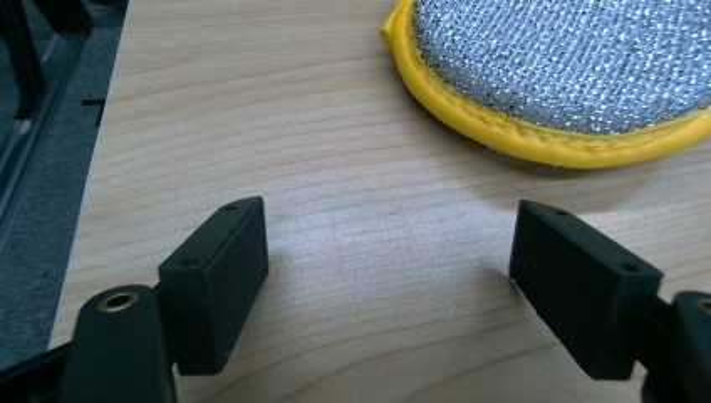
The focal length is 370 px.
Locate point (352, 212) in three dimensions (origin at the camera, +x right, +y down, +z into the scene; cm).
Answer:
(-0.1, 0.3, 11.8)

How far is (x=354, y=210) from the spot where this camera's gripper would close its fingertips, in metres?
0.012

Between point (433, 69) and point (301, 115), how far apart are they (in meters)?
0.050

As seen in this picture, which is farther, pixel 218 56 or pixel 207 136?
pixel 218 56

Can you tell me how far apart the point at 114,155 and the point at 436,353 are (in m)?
0.123

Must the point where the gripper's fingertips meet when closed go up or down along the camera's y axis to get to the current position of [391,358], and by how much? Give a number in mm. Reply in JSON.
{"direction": "down", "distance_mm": 34}

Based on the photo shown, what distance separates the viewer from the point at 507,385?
0.312 ft

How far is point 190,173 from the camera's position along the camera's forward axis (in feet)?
0.403

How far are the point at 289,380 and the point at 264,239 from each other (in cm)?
3.8

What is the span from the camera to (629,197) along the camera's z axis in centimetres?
12.3

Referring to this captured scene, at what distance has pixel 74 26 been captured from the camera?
1.134 metres

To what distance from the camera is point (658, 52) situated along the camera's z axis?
12.1 cm

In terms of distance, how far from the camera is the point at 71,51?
1.125m

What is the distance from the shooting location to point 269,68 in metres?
0.149

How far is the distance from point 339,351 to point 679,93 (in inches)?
5.12

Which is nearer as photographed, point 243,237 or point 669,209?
point 243,237

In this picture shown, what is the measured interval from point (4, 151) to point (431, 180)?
4.096 ft

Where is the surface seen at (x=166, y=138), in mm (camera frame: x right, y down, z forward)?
(-68, -23, 130)

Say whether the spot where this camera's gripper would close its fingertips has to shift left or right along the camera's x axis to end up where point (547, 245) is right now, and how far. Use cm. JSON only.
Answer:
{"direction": "right", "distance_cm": 3.3}

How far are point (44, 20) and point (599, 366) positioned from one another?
162.7 cm

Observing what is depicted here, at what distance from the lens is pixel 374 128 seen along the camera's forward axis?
13.5 cm

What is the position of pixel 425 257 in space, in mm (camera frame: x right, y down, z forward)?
(21, 17, 111)

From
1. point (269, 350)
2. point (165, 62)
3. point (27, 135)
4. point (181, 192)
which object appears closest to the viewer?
point (269, 350)

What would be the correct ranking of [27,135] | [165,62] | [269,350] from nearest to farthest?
[269,350], [165,62], [27,135]

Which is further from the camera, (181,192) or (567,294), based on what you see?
(181,192)

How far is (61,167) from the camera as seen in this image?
36.25 inches

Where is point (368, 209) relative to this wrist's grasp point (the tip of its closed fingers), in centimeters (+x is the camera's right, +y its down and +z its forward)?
(-0.6, -0.5, 0.5)
